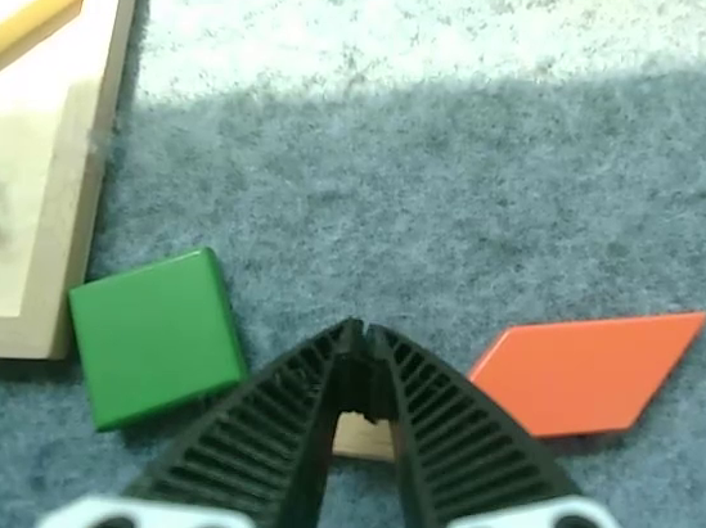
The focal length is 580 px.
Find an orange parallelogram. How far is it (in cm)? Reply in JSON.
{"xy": [588, 369], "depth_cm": 13.4}
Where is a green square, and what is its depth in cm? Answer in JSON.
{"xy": [158, 337], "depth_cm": 13.6}
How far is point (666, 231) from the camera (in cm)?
15.1
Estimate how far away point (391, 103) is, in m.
0.161
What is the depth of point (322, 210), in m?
0.153
